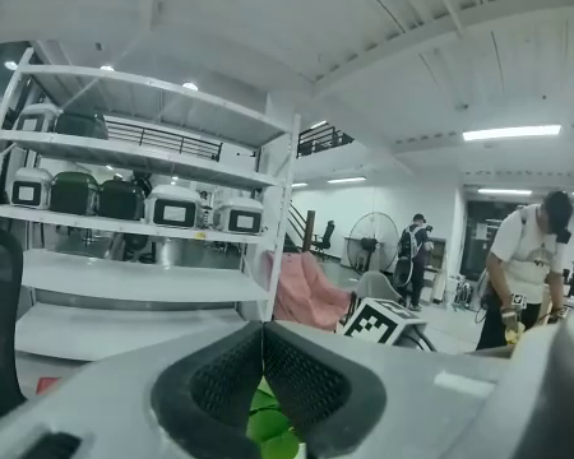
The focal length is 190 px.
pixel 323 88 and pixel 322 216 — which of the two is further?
pixel 322 216

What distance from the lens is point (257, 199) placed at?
5.928 feet

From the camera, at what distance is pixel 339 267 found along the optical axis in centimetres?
502.0

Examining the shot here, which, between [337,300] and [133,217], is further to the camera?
[337,300]

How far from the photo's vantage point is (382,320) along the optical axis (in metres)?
0.200

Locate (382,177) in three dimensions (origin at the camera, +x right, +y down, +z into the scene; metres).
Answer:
(2.438, -1.300, 4.650)

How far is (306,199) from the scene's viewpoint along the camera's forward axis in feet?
21.264

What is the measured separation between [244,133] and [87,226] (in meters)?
1.326

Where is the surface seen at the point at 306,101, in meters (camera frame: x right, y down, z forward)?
(0.273, -1.554, 2.091)

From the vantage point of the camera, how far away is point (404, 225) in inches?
163.34

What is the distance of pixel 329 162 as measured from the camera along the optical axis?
4783mm

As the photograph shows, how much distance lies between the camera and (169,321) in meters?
1.351

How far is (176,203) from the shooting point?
0.957 meters

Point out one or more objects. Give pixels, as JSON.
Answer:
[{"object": "green leaf", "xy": [268, 431]}]

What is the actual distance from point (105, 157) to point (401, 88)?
3.021 metres

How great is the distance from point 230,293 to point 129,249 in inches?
69.69

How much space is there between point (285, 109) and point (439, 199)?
373.2 cm

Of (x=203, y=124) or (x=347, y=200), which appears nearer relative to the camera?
(x=203, y=124)
